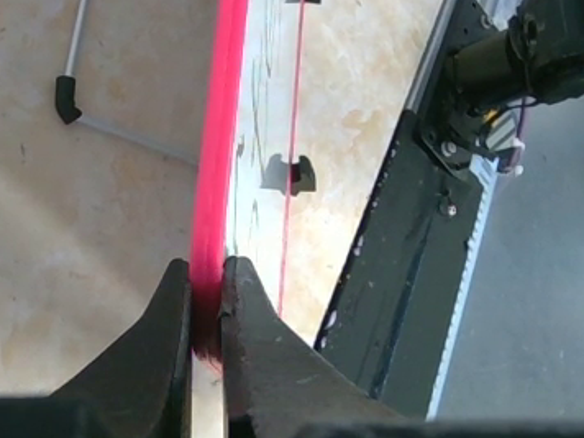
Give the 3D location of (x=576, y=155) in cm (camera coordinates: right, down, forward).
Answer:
(31.4, -7.3, 82.5)

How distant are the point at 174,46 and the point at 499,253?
1.224 ft

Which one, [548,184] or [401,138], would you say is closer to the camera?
[401,138]

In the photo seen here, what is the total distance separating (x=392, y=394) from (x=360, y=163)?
171mm

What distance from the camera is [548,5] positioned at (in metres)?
0.563

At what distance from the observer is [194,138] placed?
0.437 meters

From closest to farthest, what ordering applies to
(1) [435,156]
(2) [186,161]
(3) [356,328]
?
(2) [186,161], (3) [356,328], (1) [435,156]

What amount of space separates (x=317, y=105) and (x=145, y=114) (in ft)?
0.520

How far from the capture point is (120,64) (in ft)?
1.327

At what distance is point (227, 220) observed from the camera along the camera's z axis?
5.35 inches

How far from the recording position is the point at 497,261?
664 millimetres

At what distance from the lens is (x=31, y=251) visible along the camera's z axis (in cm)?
34.8

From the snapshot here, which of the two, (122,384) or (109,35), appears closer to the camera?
(122,384)

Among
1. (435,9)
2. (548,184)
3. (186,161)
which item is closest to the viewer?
(186,161)

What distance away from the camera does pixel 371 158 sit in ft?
1.853

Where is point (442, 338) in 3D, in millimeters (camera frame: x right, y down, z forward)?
(116, 93, 580)

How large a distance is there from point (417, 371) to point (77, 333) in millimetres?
282

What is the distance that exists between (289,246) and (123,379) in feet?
1.309

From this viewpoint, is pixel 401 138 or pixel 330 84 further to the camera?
pixel 401 138

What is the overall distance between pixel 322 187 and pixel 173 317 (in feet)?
1.356

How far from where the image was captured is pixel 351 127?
553 mm

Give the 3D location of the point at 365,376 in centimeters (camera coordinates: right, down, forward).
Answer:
(4.9, 10.9, 50.7)

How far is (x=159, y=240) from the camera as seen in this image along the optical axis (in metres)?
0.405
